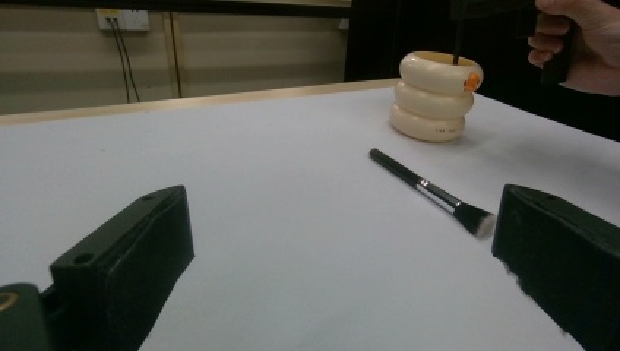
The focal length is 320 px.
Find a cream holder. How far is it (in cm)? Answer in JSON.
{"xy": [437, 84], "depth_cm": 37.3}
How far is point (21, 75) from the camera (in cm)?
110.3
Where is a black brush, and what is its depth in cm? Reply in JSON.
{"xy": [477, 220], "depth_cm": 26.3}
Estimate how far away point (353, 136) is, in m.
0.409
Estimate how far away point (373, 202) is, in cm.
29.0
